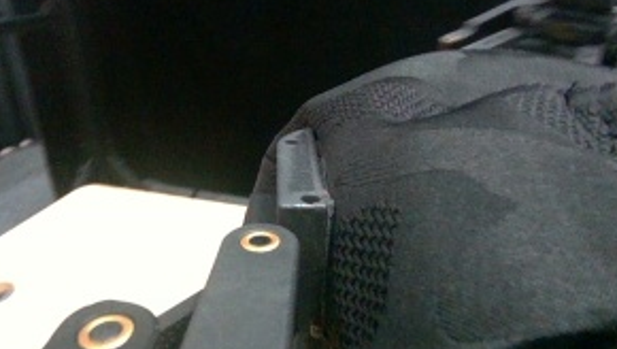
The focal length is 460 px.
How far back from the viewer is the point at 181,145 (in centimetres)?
140.7

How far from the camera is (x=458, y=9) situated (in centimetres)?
98.2

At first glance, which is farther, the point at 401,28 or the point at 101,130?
the point at 101,130

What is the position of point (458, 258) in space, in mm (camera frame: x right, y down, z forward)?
(20, 11, 65)

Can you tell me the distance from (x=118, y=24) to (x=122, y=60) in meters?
0.108

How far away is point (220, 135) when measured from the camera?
1339 mm

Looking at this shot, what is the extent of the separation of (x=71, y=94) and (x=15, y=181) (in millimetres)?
985

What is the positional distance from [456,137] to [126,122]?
1.513 m

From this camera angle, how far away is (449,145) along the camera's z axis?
7.6 centimetres

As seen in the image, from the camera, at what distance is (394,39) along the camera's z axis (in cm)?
105.3

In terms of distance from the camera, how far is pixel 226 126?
131.9cm

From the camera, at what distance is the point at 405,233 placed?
2.85 inches

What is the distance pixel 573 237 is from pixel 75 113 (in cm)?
160.0

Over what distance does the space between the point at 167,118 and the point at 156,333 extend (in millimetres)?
1400

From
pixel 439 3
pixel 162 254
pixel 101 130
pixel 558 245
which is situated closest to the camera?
pixel 558 245

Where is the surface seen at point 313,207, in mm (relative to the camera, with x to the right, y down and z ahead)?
(1, 6, 81)

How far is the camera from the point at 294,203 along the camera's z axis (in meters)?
0.082

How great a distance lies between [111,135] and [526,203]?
1582 millimetres

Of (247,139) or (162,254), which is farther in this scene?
(247,139)

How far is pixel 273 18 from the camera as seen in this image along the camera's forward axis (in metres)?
1.136

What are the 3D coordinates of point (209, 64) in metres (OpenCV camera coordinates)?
(-0.276, -0.305, 1.256)

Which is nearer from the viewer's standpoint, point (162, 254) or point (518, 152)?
point (518, 152)

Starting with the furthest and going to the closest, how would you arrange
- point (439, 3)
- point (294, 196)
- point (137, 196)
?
point (439, 3), point (137, 196), point (294, 196)
